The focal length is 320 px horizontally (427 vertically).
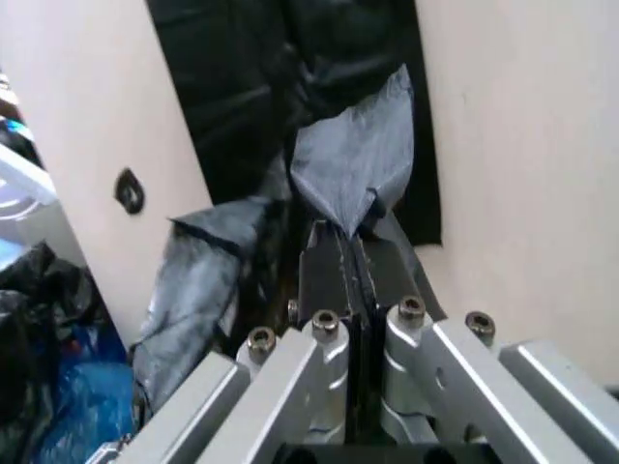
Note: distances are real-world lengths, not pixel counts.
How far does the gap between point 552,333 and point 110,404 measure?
762mm

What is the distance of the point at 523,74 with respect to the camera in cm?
39.0

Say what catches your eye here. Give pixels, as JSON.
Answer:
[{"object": "garbage bag", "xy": [352, 169]}]

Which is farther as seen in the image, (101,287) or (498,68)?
(101,287)

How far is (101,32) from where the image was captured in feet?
1.71

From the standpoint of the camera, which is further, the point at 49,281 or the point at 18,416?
the point at 49,281

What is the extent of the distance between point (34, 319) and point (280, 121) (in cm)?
58.9

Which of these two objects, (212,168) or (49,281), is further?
(49,281)

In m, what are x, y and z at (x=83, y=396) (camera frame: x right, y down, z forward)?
(-0.421, 0.233, 0.588)

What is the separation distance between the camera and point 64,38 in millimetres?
542

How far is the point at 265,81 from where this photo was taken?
0.41 m

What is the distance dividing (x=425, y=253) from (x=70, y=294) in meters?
0.79

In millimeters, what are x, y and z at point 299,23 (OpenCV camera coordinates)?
(-7, -196, 388)

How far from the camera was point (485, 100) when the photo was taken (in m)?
0.41

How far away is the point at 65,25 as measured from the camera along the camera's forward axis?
534 mm

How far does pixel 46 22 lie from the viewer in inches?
21.31

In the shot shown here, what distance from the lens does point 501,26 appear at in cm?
38.2

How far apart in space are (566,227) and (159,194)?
26.10 inches
